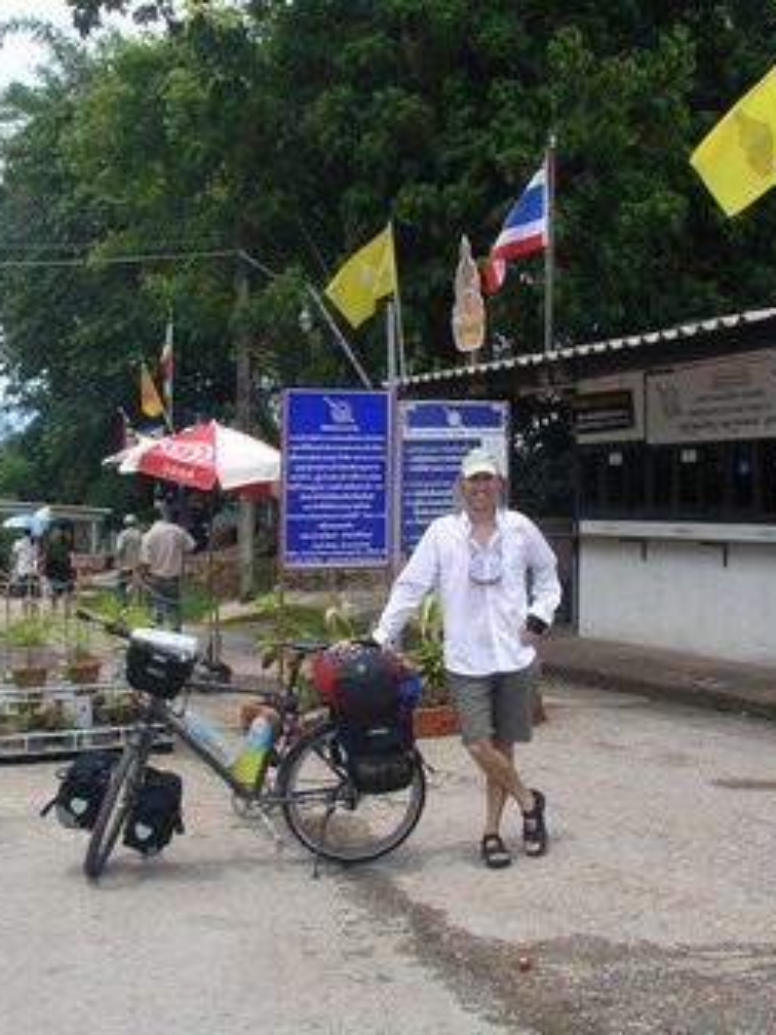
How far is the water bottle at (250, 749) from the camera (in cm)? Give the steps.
Edge pixels: (270, 711), (241, 784)
True size ≈ 33.7 cm
Size in pixels = √((270 − 241)² + (784 − 711)²) = 79 px
Focal length ≈ 1470 px
Distance = focal length × true size ÷ size in pixels = 1470 × 33.7 ÷ 79 = 627.1 cm
